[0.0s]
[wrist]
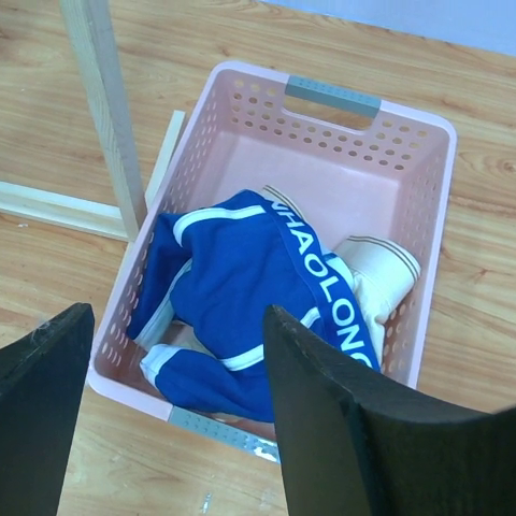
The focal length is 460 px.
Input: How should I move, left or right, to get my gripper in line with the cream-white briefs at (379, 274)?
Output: right
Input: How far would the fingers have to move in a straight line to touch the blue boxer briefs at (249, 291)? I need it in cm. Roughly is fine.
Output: 17
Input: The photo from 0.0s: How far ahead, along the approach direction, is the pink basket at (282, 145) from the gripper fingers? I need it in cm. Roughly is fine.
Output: 30
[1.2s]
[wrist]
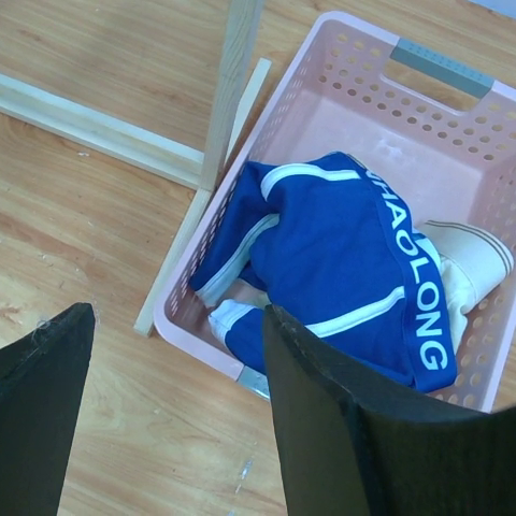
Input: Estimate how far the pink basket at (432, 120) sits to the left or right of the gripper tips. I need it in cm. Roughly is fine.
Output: right: 21
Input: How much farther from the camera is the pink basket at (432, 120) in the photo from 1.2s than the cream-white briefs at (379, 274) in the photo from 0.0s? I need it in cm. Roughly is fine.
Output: 7
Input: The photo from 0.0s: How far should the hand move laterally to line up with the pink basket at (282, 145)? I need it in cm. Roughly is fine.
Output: right: 9
